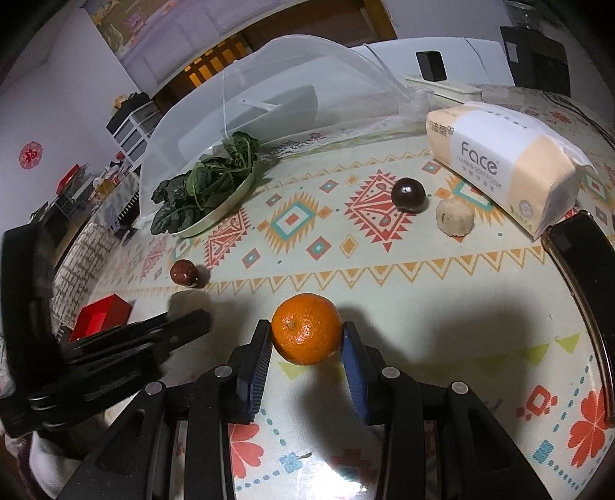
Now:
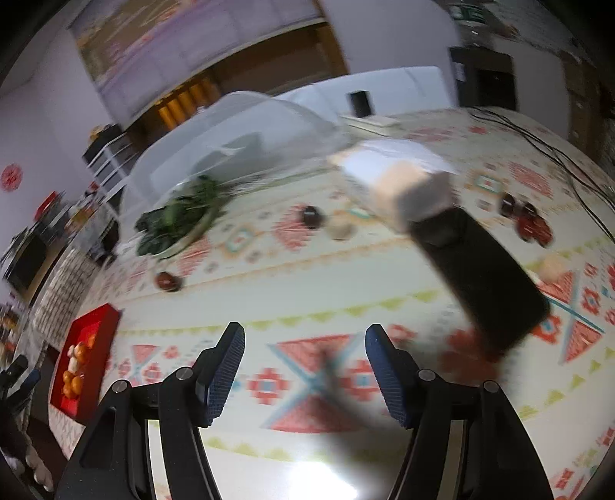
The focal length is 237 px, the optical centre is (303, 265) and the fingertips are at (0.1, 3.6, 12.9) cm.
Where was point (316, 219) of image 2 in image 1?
[415, 199]
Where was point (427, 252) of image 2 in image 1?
[572, 275]
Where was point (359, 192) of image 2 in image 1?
[486, 171]
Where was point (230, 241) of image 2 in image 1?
[279, 220]
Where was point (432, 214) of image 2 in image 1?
[564, 219]
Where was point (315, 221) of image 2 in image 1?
[412, 201]
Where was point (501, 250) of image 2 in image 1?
out of view
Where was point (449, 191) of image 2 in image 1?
[578, 190]
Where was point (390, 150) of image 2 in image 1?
[514, 118]
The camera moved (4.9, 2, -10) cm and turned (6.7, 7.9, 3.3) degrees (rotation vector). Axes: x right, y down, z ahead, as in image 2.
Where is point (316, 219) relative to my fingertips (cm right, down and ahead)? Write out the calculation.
Match in image 1: (415, 199)
Lens distortion: too large to triangulate
Depth ≈ 28.0 cm
Right of the camera ≈ 1.6 cm
Down from the camera ≈ -5.6 cm
From the fingertips = (right, down, depth) − fingertips = (1.6, -5.6, 28.0) − (0.1, 3.6, 12.9) = (1.5, -9.2, 15.1) cm
If I closed now, would that point be between the fingertips? no
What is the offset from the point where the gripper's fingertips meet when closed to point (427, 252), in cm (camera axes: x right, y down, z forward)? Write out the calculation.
Match in image 1: (572, 275)
Lens distortion: too large to triangulate
Depth ≈ 19.6 cm
Right of the camera ≈ 11.4 cm
Down from the camera ≈ -1.2 cm
From the fingertips = (right, down, depth) − fingertips = (11.4, -1.2, 19.6) − (0.1, 3.6, 12.9) = (11.3, -4.8, 6.7) cm
If I closed now, would that point be between the fingertips? no
